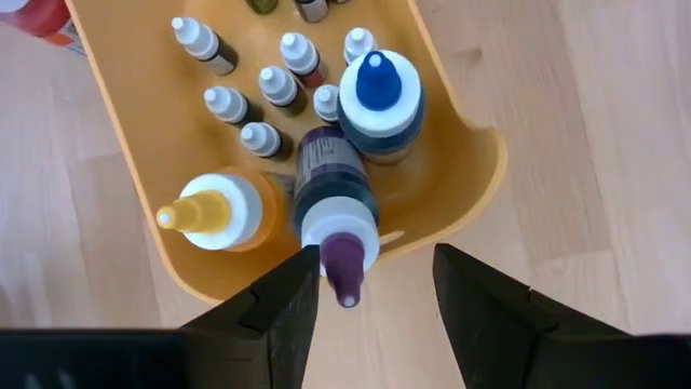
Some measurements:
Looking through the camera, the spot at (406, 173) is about 20.1 cm away.
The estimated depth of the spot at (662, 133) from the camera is 19.2 cm.
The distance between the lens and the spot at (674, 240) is 19.1 cm.
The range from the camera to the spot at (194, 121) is 19.6 cm.
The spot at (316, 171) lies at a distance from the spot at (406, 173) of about 7.4 cm.
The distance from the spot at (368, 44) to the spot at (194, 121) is 10.5 cm.
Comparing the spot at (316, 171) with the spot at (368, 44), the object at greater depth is the spot at (368, 44).
